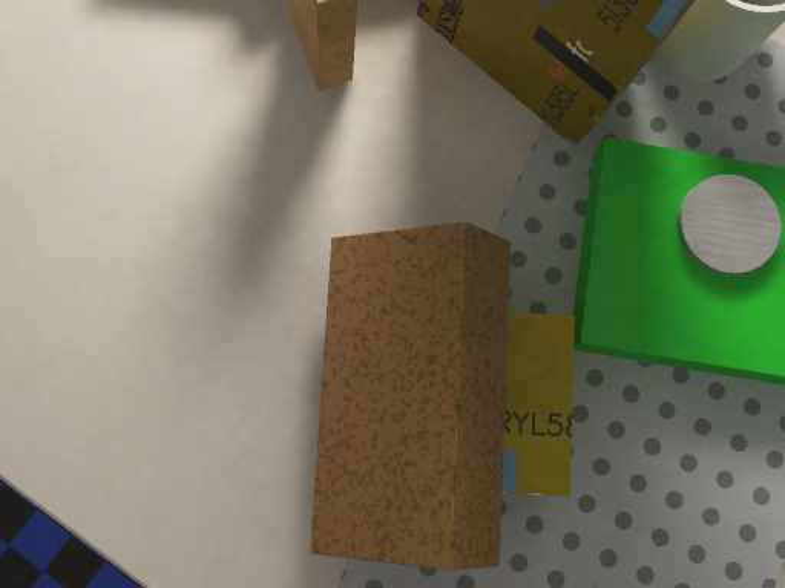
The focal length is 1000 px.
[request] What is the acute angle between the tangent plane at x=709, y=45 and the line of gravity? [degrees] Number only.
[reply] 0
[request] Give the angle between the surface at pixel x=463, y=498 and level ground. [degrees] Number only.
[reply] 51
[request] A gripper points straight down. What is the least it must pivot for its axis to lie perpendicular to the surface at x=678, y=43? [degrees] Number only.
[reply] 90
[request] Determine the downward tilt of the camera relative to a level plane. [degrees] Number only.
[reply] 79
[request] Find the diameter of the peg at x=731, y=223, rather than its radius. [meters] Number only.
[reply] 0.052
